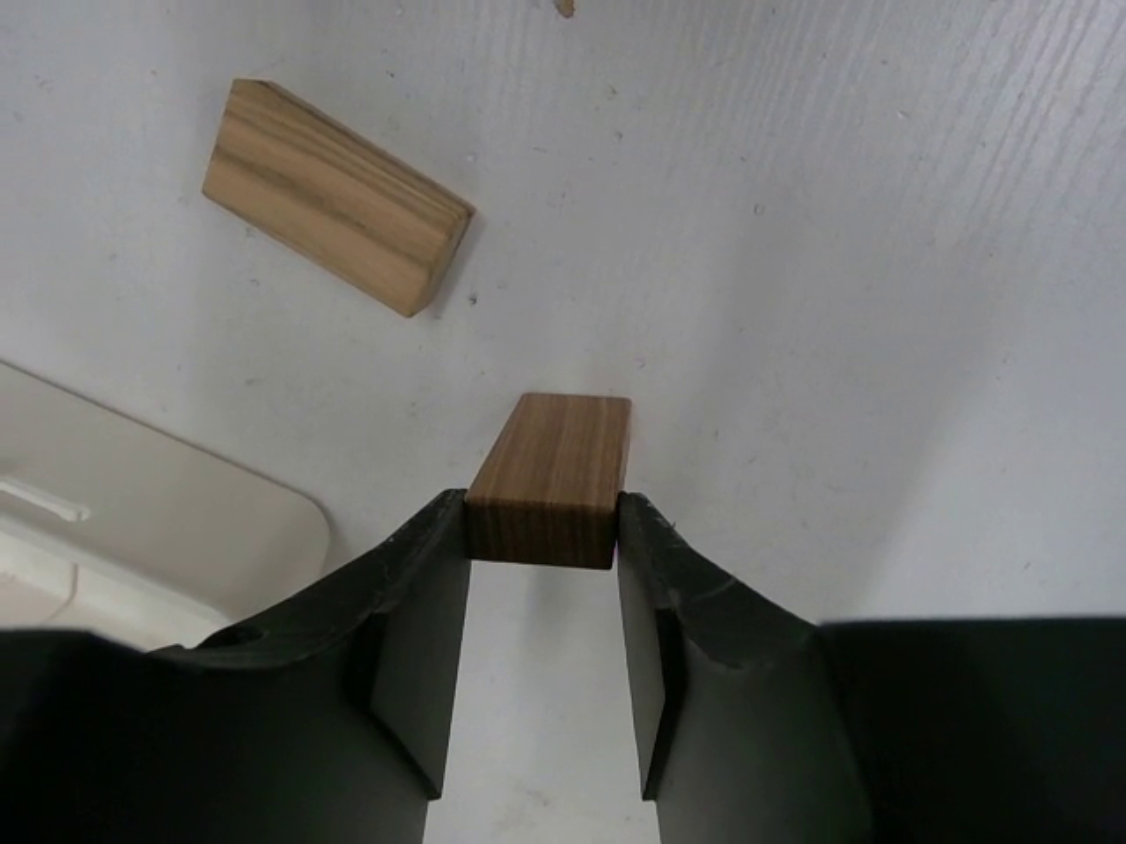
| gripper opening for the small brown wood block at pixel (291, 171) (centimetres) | 3.1 |
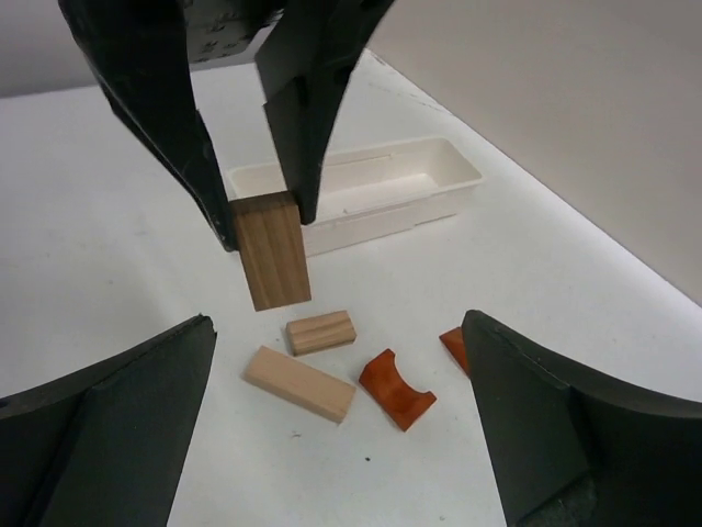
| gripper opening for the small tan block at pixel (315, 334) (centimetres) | 3.1 |
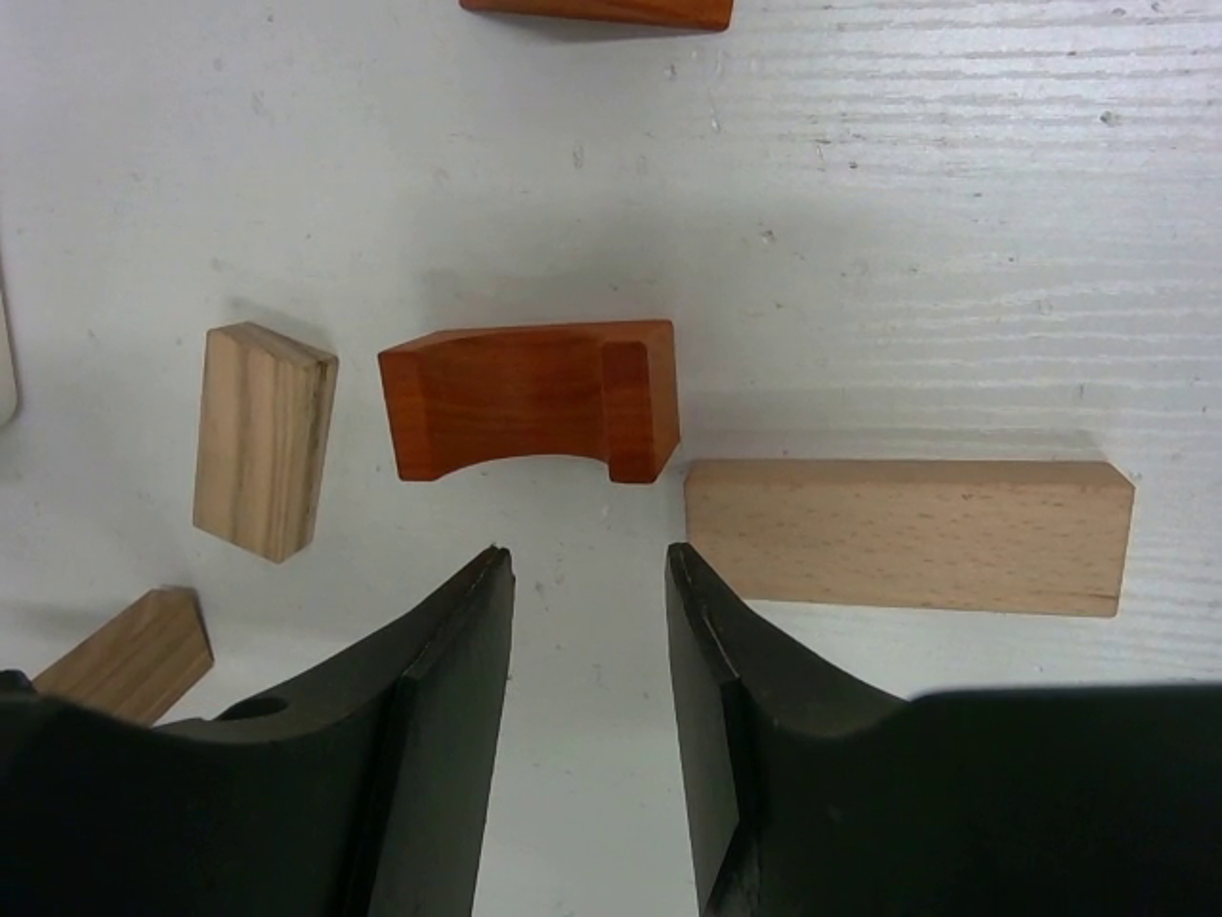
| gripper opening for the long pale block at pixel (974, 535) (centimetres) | 3.2 |
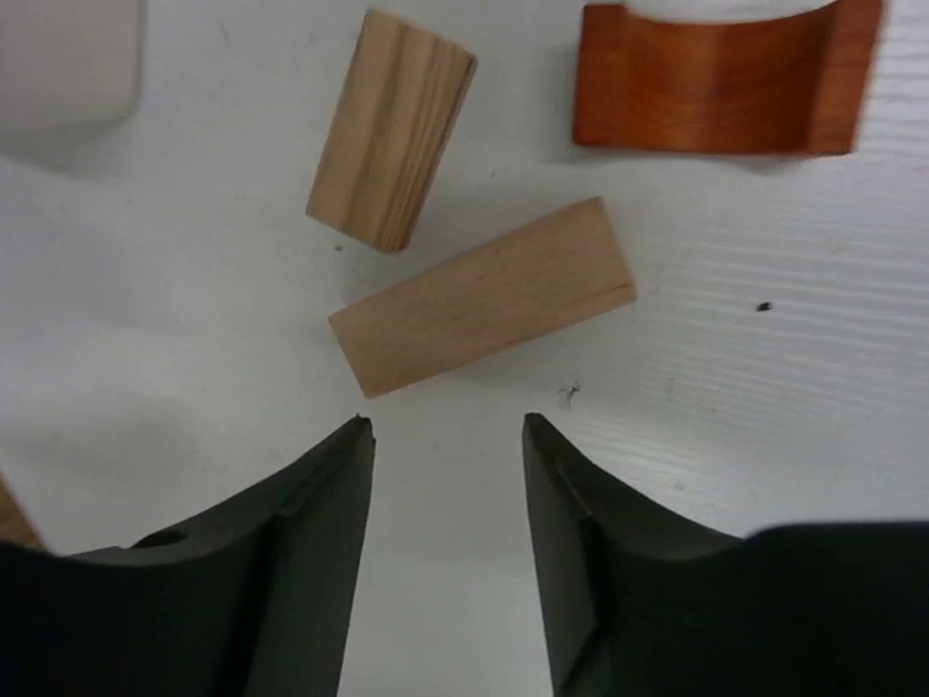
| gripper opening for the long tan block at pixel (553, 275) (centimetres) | 3.0 |
